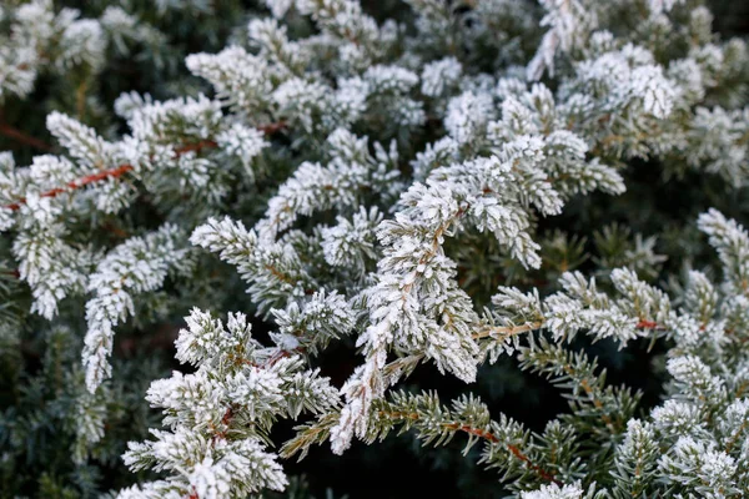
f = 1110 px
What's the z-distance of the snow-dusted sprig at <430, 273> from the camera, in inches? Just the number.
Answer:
14.8
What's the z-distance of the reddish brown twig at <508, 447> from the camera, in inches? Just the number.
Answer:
16.1
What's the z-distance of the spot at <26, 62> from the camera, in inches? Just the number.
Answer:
21.1
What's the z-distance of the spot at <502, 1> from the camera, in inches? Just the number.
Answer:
20.8
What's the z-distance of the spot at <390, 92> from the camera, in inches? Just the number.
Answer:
18.8
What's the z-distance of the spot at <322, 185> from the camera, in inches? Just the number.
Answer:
17.4
